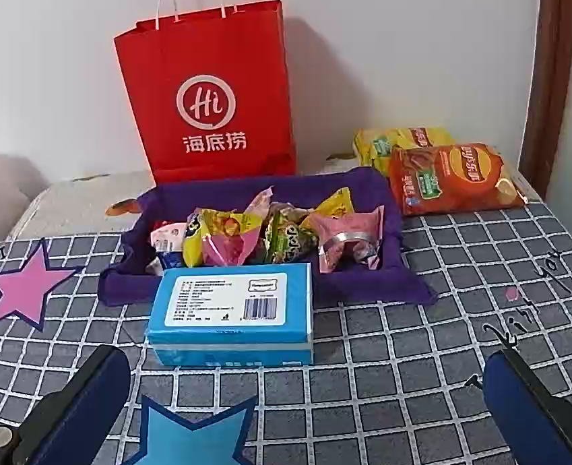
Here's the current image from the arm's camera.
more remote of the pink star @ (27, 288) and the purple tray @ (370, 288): pink star
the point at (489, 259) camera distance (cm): 47.4
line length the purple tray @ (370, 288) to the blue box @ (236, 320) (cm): 15.3
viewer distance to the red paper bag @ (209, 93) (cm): 54.6
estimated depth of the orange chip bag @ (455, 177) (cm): 54.2
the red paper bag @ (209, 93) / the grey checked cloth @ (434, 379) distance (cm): 45.6
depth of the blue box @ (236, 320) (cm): 37.0
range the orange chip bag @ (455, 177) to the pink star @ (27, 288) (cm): 63.1
